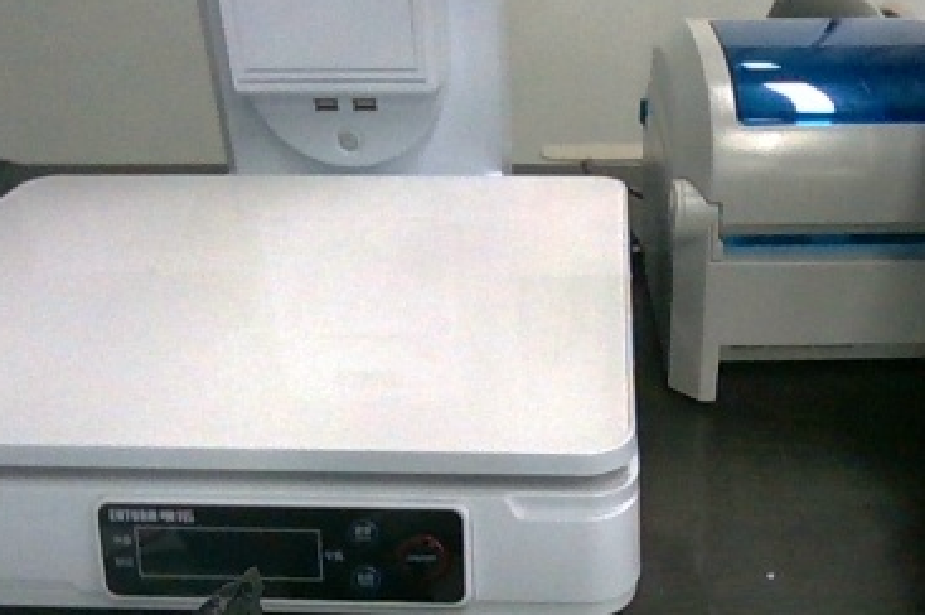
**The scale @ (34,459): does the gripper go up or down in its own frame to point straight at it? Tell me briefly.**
Go down.

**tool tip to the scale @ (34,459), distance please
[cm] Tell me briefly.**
32.3 centimetres from the fingertips.

